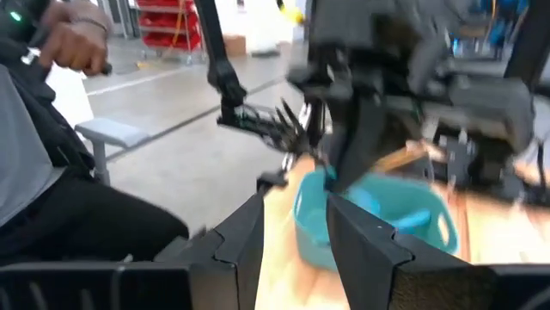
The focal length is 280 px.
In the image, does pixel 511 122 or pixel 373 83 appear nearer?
pixel 511 122

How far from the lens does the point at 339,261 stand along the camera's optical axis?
92 millimetres

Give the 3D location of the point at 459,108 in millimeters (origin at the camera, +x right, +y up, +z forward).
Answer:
(110, 28, 162)

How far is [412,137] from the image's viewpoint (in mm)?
204

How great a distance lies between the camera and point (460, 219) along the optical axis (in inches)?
18.69

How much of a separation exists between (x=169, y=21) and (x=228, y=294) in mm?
5359

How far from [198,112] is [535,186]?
2.876 m

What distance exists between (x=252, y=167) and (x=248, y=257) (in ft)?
6.666

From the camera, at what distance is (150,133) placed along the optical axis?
2565mm

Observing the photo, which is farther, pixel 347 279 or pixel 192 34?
pixel 192 34

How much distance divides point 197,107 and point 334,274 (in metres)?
3.012

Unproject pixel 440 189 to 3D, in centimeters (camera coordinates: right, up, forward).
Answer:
(33.1, -6.6, 54.6)

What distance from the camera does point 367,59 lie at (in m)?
0.192

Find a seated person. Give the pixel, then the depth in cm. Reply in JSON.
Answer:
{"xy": [51, 155], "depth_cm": 81.4}

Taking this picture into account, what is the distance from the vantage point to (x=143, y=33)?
4890 mm

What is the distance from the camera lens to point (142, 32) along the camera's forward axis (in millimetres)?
4863

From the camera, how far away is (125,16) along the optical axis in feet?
16.975

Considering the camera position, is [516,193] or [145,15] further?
[145,15]
